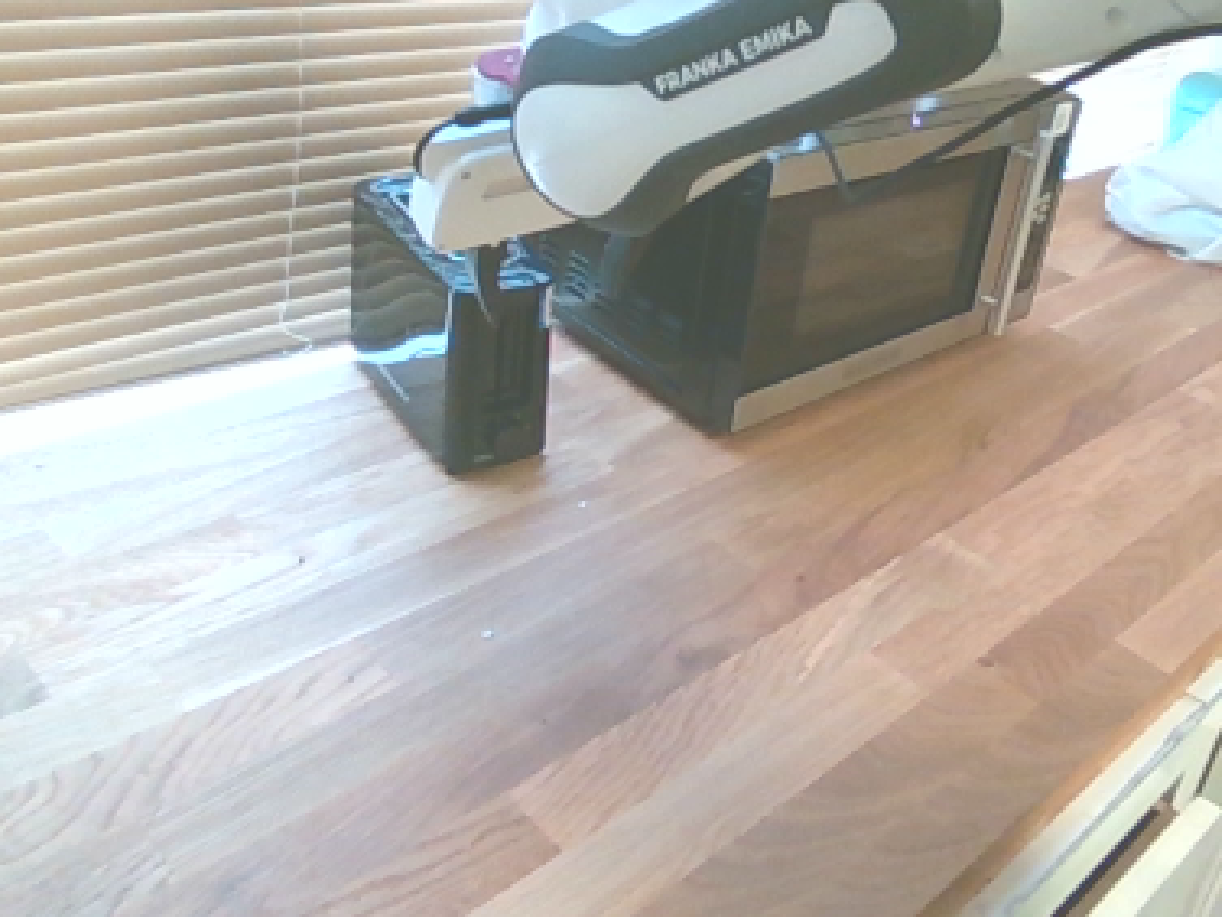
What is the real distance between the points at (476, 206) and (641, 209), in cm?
19.5
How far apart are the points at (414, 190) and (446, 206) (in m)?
0.029
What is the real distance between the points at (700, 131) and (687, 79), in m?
0.023
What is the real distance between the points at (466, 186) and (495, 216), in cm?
3.7
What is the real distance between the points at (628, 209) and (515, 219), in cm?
20.8
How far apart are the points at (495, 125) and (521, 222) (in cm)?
7.2
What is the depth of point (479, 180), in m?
0.721
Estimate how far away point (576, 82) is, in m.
0.556
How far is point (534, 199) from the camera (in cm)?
76.0
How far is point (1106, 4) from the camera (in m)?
0.455
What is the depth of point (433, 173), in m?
0.716
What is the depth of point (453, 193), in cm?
71.7
